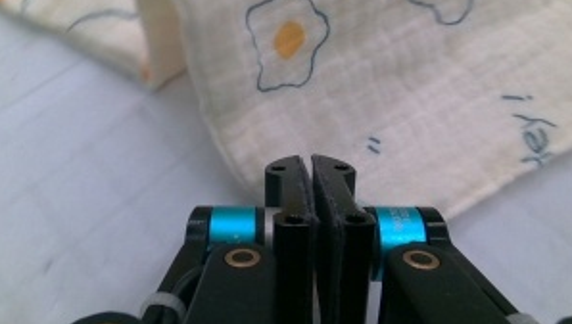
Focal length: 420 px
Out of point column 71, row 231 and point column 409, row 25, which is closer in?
point column 71, row 231
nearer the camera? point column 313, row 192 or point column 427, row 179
point column 313, row 192
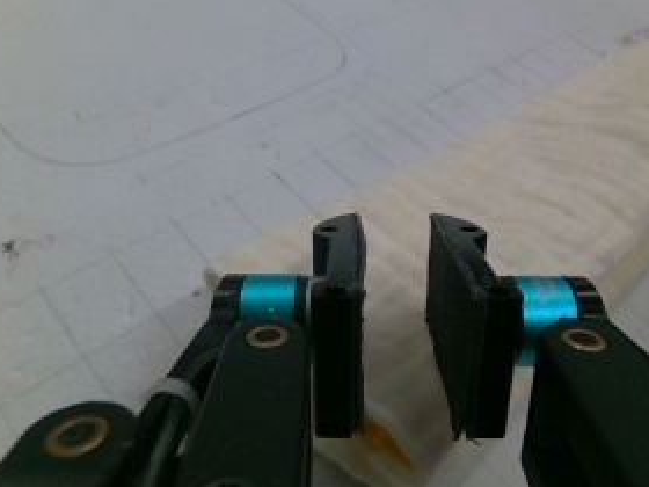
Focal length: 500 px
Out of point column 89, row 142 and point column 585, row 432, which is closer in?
point column 585, row 432
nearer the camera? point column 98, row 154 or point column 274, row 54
point column 98, row 154
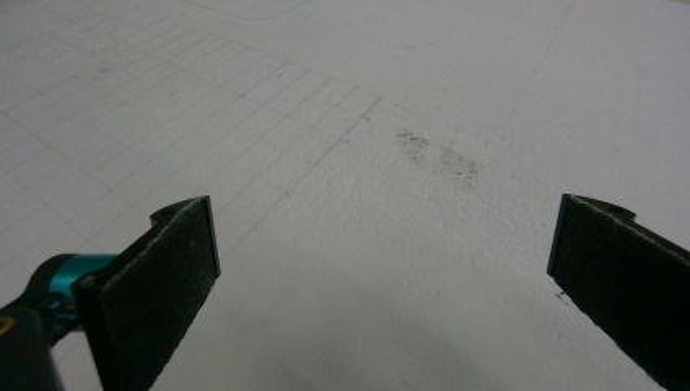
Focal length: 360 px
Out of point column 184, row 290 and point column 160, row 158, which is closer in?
point column 184, row 290
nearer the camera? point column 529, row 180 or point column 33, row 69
point column 529, row 180
